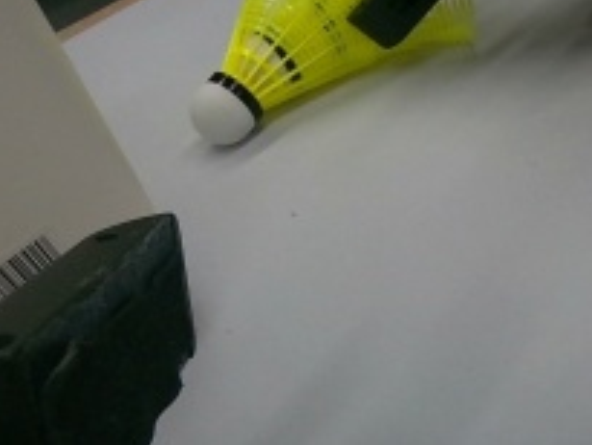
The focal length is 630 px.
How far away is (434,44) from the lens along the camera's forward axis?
0.308 metres

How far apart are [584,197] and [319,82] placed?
0.145 m

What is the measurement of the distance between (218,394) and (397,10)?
173mm

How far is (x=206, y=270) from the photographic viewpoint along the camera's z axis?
0.225 m

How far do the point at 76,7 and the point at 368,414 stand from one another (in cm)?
184.3

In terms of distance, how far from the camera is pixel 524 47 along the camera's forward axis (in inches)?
11.00

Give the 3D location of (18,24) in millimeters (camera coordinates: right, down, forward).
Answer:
(-59, -43, 155)

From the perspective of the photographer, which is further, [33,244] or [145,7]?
[145,7]

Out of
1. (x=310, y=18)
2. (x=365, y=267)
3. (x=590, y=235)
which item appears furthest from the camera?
(x=310, y=18)

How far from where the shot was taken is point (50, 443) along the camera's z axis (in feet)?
0.230

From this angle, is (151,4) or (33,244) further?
(151,4)

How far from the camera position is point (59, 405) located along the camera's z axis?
2.80 inches

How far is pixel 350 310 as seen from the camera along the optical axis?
188 mm

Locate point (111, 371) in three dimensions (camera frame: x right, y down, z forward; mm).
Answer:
(-22, 18, 81)

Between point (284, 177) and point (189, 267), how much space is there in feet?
0.176

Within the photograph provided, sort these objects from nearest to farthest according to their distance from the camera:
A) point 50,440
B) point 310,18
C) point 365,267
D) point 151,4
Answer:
point 50,440 < point 365,267 < point 310,18 < point 151,4

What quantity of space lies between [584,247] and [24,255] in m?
0.147

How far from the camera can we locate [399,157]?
0.242 meters

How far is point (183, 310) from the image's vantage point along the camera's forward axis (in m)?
0.099

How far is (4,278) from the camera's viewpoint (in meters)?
0.152

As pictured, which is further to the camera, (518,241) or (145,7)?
(145,7)

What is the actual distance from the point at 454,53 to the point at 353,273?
146 mm

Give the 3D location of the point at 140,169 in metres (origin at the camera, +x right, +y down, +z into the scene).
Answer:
(-0.066, -0.023, 0.297)
